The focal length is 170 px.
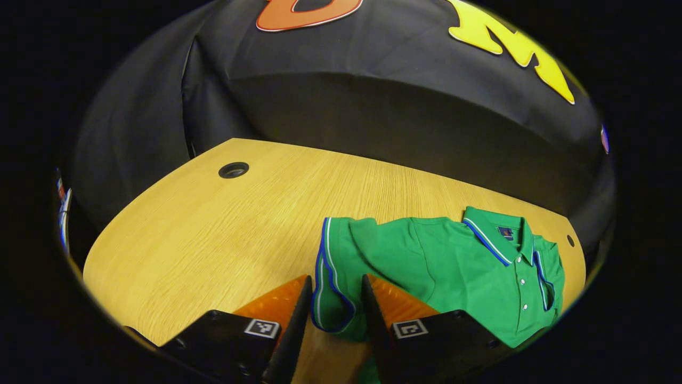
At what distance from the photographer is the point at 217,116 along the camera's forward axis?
1.150 feet

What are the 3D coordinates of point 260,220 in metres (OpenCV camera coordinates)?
(-0.095, 0.035, 0.186)

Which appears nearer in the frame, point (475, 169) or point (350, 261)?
point (350, 261)

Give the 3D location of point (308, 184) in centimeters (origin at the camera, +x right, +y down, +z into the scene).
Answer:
(-4.8, -1.7, 25.1)

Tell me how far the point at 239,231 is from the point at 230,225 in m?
0.018

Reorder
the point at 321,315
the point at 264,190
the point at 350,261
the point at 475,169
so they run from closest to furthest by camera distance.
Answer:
the point at 321,315 → the point at 350,261 → the point at 264,190 → the point at 475,169

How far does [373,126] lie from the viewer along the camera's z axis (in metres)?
0.287

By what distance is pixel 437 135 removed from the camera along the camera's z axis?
0.257 m

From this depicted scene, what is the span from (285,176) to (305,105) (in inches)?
6.73

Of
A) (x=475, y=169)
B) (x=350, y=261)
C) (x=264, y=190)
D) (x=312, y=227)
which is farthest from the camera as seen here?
(x=475, y=169)

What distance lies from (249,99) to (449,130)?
43.4 centimetres

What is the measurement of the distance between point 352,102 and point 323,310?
1.089ft

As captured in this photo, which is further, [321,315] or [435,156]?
[435,156]

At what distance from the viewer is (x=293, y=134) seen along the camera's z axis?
13.76 inches

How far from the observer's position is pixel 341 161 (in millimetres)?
318

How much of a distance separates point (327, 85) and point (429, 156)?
24.5 centimetres

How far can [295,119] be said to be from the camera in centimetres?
31.8

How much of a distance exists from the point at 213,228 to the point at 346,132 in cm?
29.0

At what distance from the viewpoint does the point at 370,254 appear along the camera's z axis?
15.6 centimetres

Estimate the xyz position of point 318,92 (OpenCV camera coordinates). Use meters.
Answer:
(-0.039, -0.217, 0.262)

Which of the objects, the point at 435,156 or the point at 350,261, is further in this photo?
the point at 435,156

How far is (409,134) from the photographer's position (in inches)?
10.86

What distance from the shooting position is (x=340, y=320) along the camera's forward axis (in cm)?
10.0
